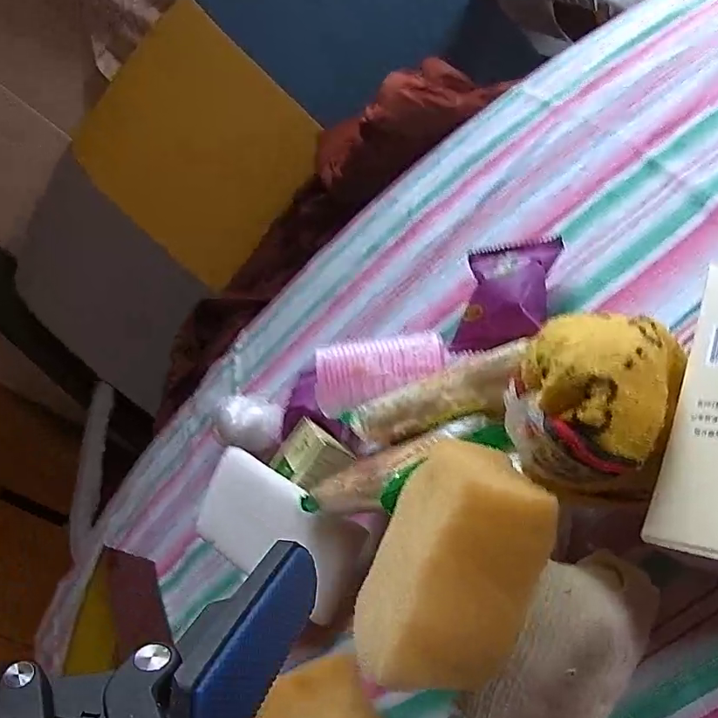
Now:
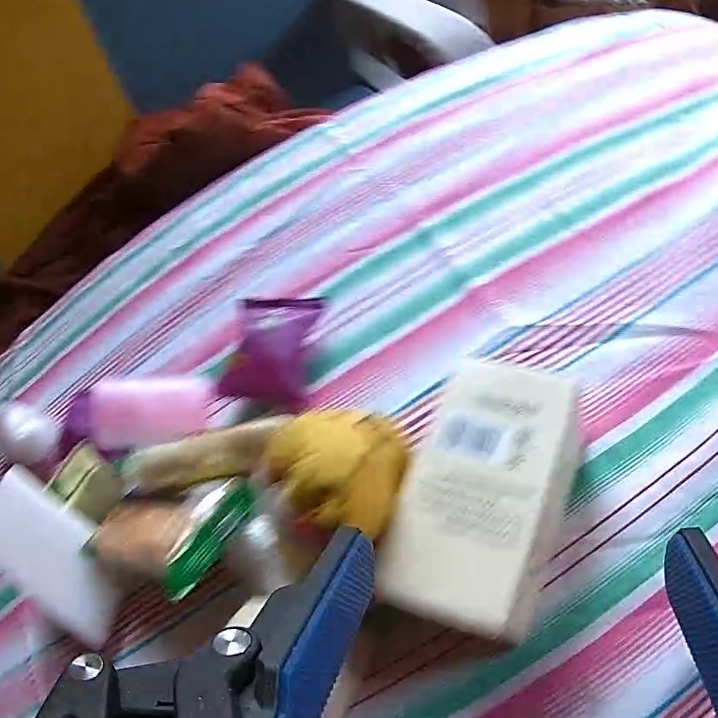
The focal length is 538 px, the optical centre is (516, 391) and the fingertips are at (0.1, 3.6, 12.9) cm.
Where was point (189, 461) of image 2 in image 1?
[426, 403]
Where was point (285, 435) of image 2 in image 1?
[537, 340]
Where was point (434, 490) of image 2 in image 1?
[711, 412]
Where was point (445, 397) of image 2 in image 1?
[706, 311]
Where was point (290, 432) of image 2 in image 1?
[542, 335]
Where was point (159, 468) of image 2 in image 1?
[392, 415]
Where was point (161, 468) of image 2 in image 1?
[395, 416]
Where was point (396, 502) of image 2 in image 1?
[672, 419]
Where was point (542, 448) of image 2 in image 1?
out of view
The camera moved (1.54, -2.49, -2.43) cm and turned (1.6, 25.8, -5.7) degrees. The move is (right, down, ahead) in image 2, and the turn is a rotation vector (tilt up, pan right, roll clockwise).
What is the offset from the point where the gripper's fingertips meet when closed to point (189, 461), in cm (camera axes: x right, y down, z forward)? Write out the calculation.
In image 1: (426, 403)
Lens distortion: too large to triangulate
Depth ~ 21.3 cm
Right of the camera ~ -15.0 cm
Down from the camera ~ 3.3 cm
Offset = (right, down, depth) - fingertips = (-15.0, 3.3, 21.3) - (0.1, 3.6, 12.9) = (-15.1, -0.3, 8.4) cm
Would closing now pinch that exact spot? no
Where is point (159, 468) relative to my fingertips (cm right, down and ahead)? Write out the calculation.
In image 1: (392, 415)
Lens distortion: too large to triangulate
Depth ~ 21.2 cm
Right of the camera ~ -16.9 cm
Down from the camera ~ 3.6 cm
Offset = (right, down, depth) - fingertips = (-16.9, 3.6, 21.2) - (0.1, 3.6, 12.9) = (-17.0, 0.0, 8.3) cm
Would closing now pinch that exact spot? no
